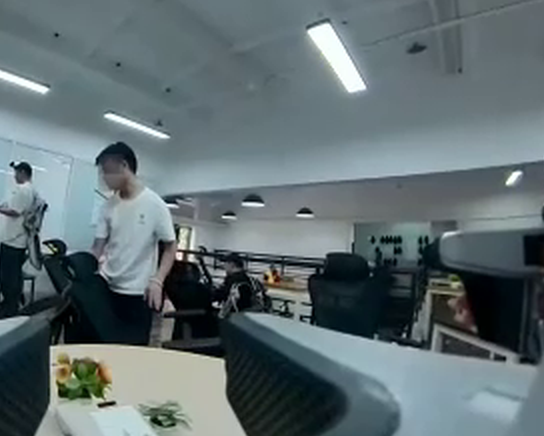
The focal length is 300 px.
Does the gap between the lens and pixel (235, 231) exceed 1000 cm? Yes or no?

no

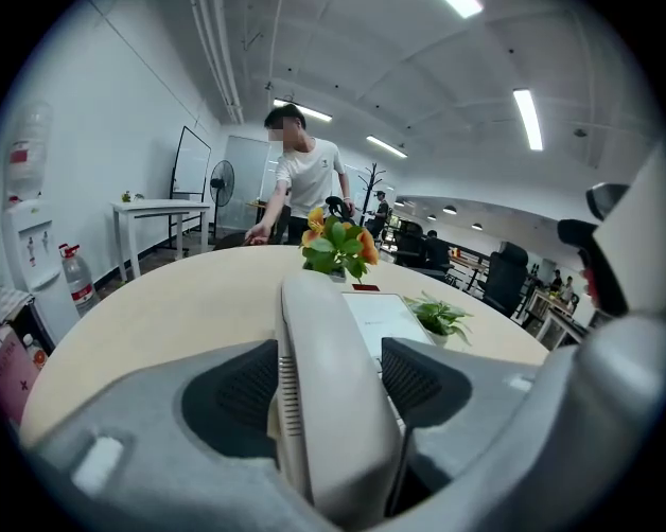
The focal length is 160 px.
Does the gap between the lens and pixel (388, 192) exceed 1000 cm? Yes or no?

no

